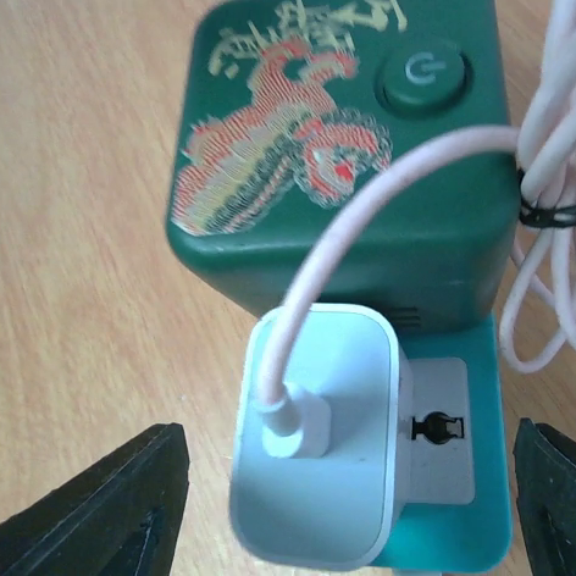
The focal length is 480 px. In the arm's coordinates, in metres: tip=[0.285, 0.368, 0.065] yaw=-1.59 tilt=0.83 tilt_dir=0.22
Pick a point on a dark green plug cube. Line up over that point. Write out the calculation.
Dark green plug cube: pixel (316, 87)
Where the gripper would land: (349, 449)
Offset right in the image ≈ 0.005 m, ignoring height (the point only appears left of the landing spot because of the viewpoint)
Offset up in the image ≈ 0.055 m
Image right, in the arm's axes = (cos(yaw), sin(yaw)) = (cos(-1.59), sin(-1.59)) = (-0.019, -1.000)
Image up, in the arm's axes = (-sin(yaw), cos(yaw)) = (1.000, -0.019)
Move = offset right * image right + offset up * image up = 0.005 * (-0.019, -1.000) + 0.055 * (1.000, -0.019) = (0.055, -0.006) m
Target = tip + move = (0.285, 0.368) + (0.055, -0.006) = (0.340, 0.362) m
Length of the move = sqrt(0.055^2 + (-0.006)^2) = 0.055 m
Lined up already (within 0.02 m)? 0.055 >= 0.02, so no
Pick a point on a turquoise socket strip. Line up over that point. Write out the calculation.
Turquoise socket strip: pixel (438, 538)
Where the gripper would land: (349, 449)
Offset right in the image ≈ 0.015 m
Offset up in the image ≈ -0.019 m
Image right, in the arm's axes = (cos(yaw), sin(yaw)) = (cos(-1.59), sin(-1.59)) = (-0.019, -1.000)
Image up, in the arm's axes = (-sin(yaw), cos(yaw)) = (1.000, -0.019)
Move = offset right * image right + offset up * image up = 0.015 * (-0.019, -1.000) + (-0.019) * (1.000, -0.019) = (-0.019, -0.015) m
Target = tip + move = (0.285, 0.368) + (-0.019, -0.015) = (0.266, 0.353) m
Length of the move = sqrt((-0.019)^2 + (-0.015)^2) = 0.024 m
Lined up already (within 0.02 m)? 0.024 >= 0.02, so no
